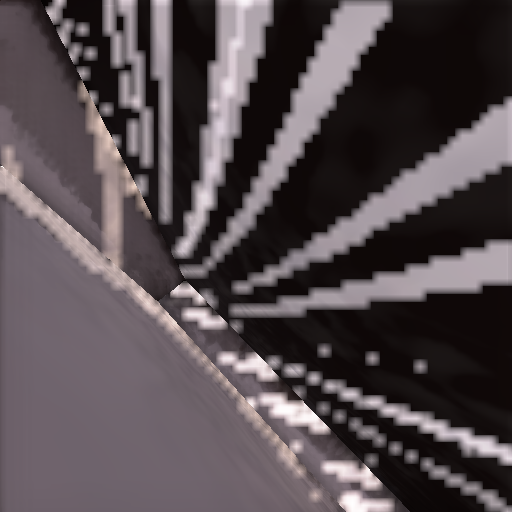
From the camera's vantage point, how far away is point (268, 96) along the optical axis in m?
0.07

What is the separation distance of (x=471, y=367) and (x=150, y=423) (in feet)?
0.39

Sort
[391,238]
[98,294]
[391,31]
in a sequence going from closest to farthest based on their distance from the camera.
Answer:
[391,31] → [391,238] → [98,294]

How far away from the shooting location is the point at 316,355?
0.701 ft

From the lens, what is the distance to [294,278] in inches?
5.56

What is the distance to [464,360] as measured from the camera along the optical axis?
0.279 ft

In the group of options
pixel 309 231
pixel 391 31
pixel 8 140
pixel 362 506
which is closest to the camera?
pixel 391 31

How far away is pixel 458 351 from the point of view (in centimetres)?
8.4

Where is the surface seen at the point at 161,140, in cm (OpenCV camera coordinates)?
(-6.6, -8.0, 14.8)

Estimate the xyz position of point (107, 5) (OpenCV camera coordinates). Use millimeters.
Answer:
(-68, -115, 98)

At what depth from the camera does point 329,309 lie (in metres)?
0.14

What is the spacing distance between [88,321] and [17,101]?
0.661ft

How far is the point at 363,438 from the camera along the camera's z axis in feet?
1.01

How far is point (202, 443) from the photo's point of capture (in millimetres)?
81

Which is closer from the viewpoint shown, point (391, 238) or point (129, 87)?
point (391, 238)

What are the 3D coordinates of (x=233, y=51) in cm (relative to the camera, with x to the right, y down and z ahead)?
(-0.7, -6.7, 7.0)

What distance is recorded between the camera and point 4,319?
4.4cm

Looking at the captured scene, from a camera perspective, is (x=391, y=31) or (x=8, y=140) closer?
(x=391, y=31)

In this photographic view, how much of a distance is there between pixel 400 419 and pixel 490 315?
0.16 metres

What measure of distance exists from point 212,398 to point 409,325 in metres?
0.15

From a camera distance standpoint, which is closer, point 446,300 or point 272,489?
point 446,300

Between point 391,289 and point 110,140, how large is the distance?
11.29 inches

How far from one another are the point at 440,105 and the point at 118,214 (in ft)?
1.12
